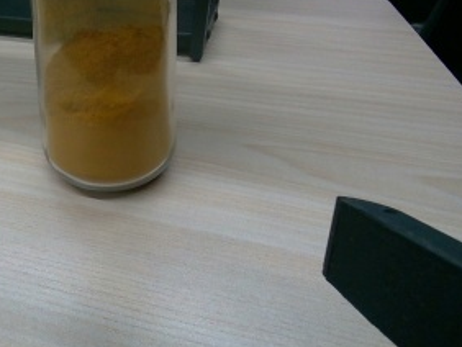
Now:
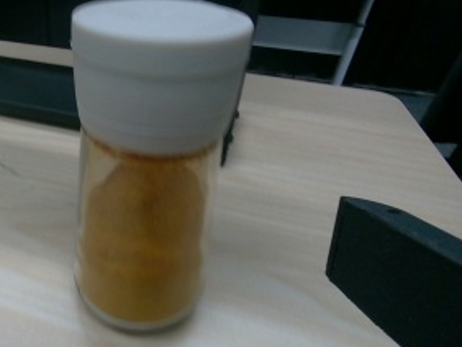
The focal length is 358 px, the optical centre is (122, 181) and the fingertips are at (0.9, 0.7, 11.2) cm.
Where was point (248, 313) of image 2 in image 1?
[220, 176]
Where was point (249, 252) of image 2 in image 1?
[224, 129]
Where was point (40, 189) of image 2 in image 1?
[11, 89]
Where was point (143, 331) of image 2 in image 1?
[114, 191]
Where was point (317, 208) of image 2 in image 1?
[294, 92]
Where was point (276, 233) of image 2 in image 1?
[252, 113]
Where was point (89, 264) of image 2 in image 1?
[51, 118]
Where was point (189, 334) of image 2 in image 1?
[161, 194]
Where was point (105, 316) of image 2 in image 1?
[75, 180]
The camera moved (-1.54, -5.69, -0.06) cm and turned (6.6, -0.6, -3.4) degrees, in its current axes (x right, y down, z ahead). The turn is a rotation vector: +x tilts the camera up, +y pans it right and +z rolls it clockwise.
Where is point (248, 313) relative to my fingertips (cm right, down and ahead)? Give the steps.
Match in image 1: (220, 176)
Lens distortion: small
Corrected for the turn = (220, 176) rotated by (-6.6, 0.6, 3.4) degrees = (224, 223)
Shift in y = 223 − 313 = -90 px
Pixels from centre = 223 − 181 = 42 px
Depth = (focal length × move down − pixels from centre × move ahead) ÷ shift = (358 × (-5.69) − 42 × (-0.06)) ÷ (-90) = (-2037.02 − (-2.52)) ÷ (-90) = -2034.5 ÷ (-90) = 22.6 cm
Right of the camera = (x − centre x) × depth ÷ focal length = (248 − 122) × 22.6 ÷ 358 = 8.0 cm
Down from the camera = (y − centre y) × depth ÷ focal length = (313 − 181) × 22.6 ÷ 358 = 8.3 cm
From the fingertips = (right, down, depth) − fingertips = (8.0, 8.3, 22.6) − (0.9, 0.7, 11.2) = (7.1, 7.6, 11.4) cm
Between the fingers? no
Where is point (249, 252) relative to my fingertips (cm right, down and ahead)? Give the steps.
Match in image 1: (224, 129)
Lens distortion: small
Corrected for the turn = (224, 129) rotated by (-6.6, 0.6, 3.4) degrees = (229, 177)
Shift in y = 177 − 252 = -75 px
Pixels from centre = 177 − 181 = -4 px
Depth = (focal length × move down − pixels from centre × move ahead) ÷ shift = (358 × (-5.69) − (-4) × (-0.06)) ÷ (-75) = (-2037.02 − 0.24) ÷ (-75) = -2037.26 ÷ (-75) = 27.2 cm
Right of the camera = (x − centre x) × depth ÷ focal length = (249 − 122) × 27.2 ÷ 358 = 9.6 cm
Down from the camera = (y − centre y) × depth ÷ focal length = (252 − 181) × 27.2 ÷ 358 = 5.4 cm
From the fingertips = (right, down, depth) − fingertips = (9.6, 5.4, 27.2) − (0.9, 0.7, 11.2) = (8.7, 4.7, 16.0) cm
Between the fingers? no
